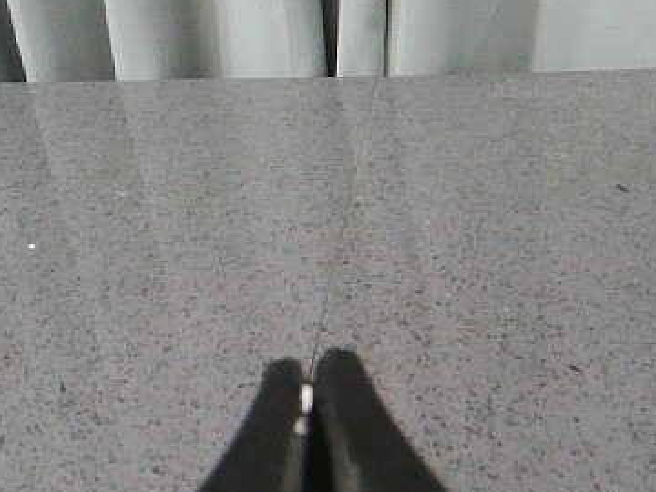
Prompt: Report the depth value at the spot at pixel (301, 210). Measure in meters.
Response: 0.562

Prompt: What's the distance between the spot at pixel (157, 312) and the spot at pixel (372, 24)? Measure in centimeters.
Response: 34.1

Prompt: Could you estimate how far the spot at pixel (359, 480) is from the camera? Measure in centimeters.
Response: 8.4

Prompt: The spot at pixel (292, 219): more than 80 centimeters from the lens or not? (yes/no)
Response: No

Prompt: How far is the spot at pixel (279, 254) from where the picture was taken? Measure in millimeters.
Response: 522

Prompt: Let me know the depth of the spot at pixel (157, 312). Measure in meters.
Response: 0.484

